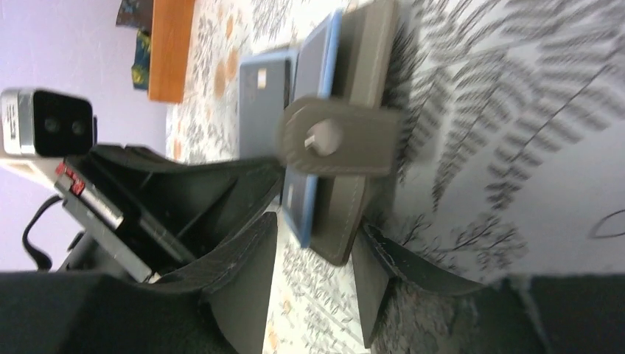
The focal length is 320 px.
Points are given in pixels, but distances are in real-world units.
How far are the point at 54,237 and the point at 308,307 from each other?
681mm

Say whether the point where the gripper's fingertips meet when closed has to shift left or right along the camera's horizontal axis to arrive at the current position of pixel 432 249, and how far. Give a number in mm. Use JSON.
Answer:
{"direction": "right", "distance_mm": 44}

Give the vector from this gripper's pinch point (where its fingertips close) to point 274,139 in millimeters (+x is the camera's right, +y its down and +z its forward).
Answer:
(-25, -44, 49)

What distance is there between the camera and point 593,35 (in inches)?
3.05

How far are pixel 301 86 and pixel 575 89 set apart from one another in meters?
0.105

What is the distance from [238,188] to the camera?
0.624ft

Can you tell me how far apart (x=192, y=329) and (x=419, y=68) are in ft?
0.371

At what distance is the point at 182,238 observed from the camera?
18.0 cm

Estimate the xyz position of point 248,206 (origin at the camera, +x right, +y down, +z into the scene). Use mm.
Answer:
(-40, 15, 190)

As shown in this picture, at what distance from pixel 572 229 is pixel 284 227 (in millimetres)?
161

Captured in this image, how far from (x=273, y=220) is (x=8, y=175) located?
2.299ft

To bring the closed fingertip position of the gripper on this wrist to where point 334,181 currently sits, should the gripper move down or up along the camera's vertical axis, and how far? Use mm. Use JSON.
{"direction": "up", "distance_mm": 18}

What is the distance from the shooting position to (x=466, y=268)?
0.348ft

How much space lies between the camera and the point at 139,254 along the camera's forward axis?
0.575 feet

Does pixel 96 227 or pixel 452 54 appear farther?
pixel 96 227

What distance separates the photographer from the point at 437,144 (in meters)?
0.115

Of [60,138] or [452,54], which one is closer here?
[452,54]

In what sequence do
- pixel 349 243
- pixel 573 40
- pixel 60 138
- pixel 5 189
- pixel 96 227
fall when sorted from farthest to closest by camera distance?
pixel 5 189 > pixel 60 138 > pixel 96 227 > pixel 349 243 > pixel 573 40

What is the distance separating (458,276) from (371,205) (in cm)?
7.0

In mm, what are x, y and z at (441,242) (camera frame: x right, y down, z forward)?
(45, 22, 114)

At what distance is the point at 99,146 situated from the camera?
18.5 cm

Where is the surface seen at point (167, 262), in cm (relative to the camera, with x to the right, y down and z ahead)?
(-8.4, 4.6, 17.9)

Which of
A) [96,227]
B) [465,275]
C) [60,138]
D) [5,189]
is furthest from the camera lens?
[5,189]

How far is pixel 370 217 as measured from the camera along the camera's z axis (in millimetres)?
145

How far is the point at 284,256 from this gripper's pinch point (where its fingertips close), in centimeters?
7.7

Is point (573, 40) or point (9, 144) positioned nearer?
point (573, 40)

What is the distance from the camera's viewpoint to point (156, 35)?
0.426 metres
